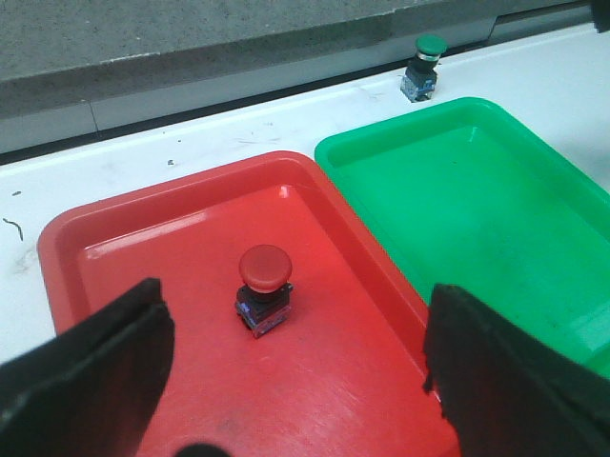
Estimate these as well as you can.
The distance from the camera to the spot at (x=414, y=312) is 0.372 m.
By my estimate, the spot at (x=577, y=390) is 0.069 m from the camera.
Between the spot at (x=458, y=197) and the spot at (x=187, y=296), the one more in the foreground is the spot at (x=187, y=296).
Looking through the camera, the spot at (x=41, y=363) is about 0.071 m away.
Along the camera's viewing axis, the spot at (x=484, y=257) is 0.454 m out.
Relative to the camera, the spot at (x=577, y=188) sits at a depth of 0.505 m.
